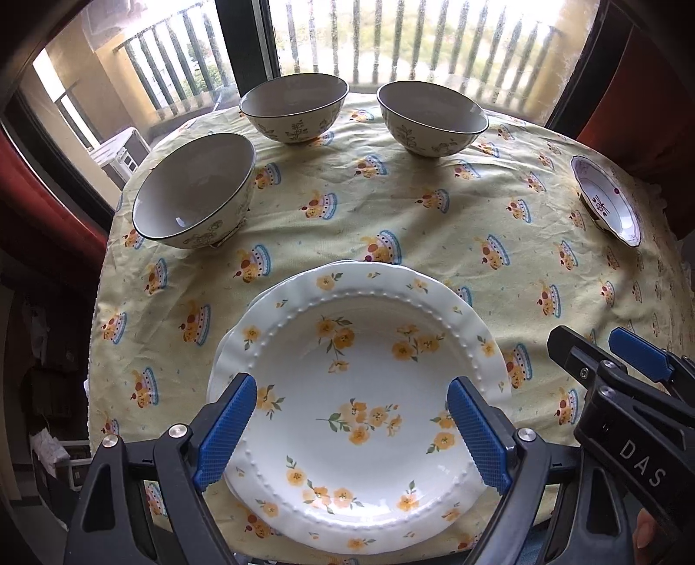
* **farther from lens, the spot at pixel (312, 364) or the spot at pixel (126, 303):** spot at pixel (126, 303)
* **camera-to-spot at pixel (495, 396) distance (centimetres):** 15.7
* **the spot at pixel (248, 297) depth estimate (centimetres):** 22.3
* **depth reading for the spot at pixel (491, 140) (centimetres):** 30.9
